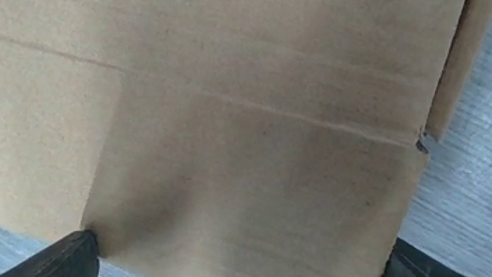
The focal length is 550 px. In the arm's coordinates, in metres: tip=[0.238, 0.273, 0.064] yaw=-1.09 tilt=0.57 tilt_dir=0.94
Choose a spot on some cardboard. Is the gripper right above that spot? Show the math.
Cardboard: at (178, 45)
Where the gripper would land: (226, 238)
Error right in the image ≈ -0.007 m
Error up in the image ≈ 0.054 m
Image right, in the arm's axes = (cos(yaw), sin(yaw)) = (cos(-1.09), sin(-1.09)) = (0.462, -0.887)
Image up, in the arm's axes = (-sin(yaw), cos(yaw)) = (0.887, 0.462)
Move = error right × image right + error up × image up = -0.007 × (0.462, -0.887) + 0.054 × (0.887, 0.462) = (0.045, 0.031) m
Goal = tip + move = (0.238, 0.273) + (0.045, 0.031) = (0.283, 0.304) m
Length of the move = √(0.045² + 0.031²) = 0.055 m
Lined up (within 0.02 m)? 0.055 ≥ 0.02, so no
